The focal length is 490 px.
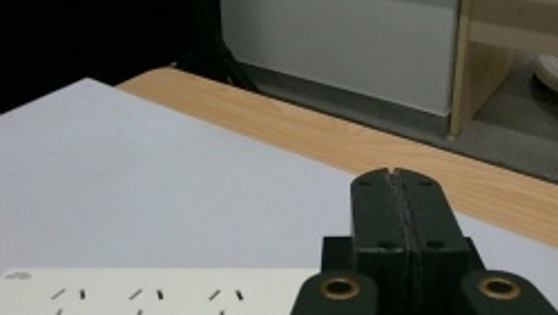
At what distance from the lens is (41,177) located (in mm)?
432

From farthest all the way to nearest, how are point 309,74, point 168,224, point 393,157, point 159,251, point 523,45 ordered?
1. point 309,74
2. point 523,45
3. point 393,157
4. point 168,224
5. point 159,251

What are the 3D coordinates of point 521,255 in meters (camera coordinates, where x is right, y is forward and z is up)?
(0.154, 0.288, -0.062)

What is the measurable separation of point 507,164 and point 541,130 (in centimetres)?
23.8

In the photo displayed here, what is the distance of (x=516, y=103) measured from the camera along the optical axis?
63.35 inches

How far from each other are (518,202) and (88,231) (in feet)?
1.06

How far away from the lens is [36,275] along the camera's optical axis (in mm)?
299

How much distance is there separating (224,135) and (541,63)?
1.53 metres

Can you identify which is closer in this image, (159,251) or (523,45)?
(159,251)

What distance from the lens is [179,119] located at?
0.49 metres

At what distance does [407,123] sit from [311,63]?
0.40 metres

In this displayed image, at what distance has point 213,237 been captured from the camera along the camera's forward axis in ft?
1.12

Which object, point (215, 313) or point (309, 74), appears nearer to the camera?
point (215, 313)

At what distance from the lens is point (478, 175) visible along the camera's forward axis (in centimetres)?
39.1

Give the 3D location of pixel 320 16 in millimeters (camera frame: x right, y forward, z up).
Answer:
(137, 1570, 450)

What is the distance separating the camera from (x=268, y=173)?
15.58 inches

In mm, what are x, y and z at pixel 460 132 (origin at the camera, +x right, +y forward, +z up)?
(584, 1500, 80)

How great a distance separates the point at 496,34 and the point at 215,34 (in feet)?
2.70

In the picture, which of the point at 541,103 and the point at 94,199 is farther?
the point at 541,103

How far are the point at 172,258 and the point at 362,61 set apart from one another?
132.5 cm

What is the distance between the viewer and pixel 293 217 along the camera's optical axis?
34.7cm

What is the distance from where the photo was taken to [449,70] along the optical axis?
1.38 meters

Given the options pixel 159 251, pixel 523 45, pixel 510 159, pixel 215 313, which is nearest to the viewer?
pixel 215 313
